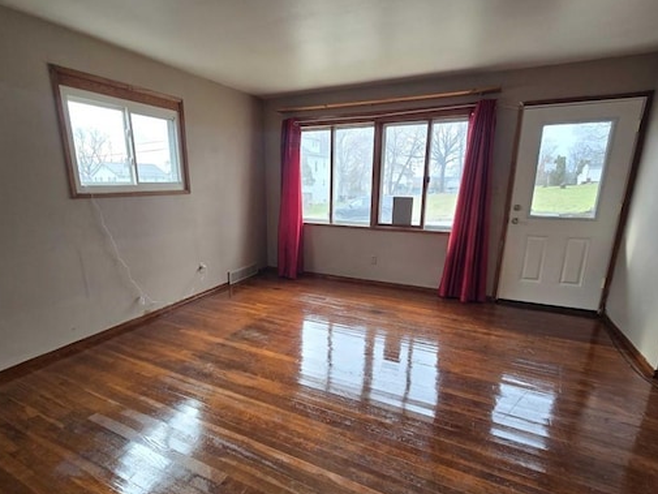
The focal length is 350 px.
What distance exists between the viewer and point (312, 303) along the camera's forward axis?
12.6 feet

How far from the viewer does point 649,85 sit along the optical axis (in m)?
3.34

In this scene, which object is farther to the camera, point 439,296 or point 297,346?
point 439,296

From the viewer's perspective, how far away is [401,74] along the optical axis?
375 centimetres

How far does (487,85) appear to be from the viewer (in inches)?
149

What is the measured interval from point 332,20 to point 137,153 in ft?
6.50

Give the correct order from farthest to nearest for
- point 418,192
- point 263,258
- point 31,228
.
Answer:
point 263,258 > point 418,192 > point 31,228

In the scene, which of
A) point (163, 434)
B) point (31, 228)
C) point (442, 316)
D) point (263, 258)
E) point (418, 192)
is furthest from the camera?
point (263, 258)

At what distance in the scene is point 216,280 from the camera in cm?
420

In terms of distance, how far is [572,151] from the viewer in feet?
11.9

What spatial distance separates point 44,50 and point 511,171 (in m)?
4.10

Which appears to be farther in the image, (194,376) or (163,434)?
(194,376)

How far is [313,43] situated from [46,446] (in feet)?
10.3

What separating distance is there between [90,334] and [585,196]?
464 cm

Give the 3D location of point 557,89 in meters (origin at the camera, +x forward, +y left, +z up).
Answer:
(3.58, -2.10, 1.45)

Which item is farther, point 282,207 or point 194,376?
point 282,207

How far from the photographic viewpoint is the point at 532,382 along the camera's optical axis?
2.45 metres

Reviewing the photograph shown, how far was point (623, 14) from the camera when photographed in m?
2.49

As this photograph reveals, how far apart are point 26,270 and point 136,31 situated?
1.87 metres

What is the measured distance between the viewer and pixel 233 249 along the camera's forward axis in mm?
4467

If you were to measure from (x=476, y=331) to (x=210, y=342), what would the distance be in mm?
2353

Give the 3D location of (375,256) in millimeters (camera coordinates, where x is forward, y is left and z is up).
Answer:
(4529, -568, -132)

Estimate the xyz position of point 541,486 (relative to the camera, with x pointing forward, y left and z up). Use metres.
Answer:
(1.58, -0.93, -1.07)
